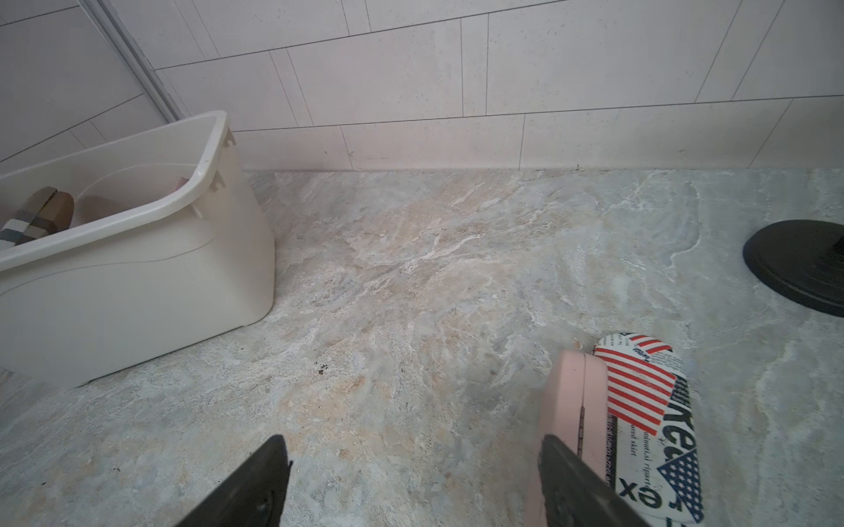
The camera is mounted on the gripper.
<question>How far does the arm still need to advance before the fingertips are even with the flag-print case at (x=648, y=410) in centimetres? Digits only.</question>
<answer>9.1</answer>
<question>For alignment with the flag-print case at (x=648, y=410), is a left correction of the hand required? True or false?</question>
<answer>False.</answer>
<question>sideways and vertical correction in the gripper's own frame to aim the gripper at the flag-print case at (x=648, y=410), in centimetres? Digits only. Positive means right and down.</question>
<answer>17.2, 8.6</answer>
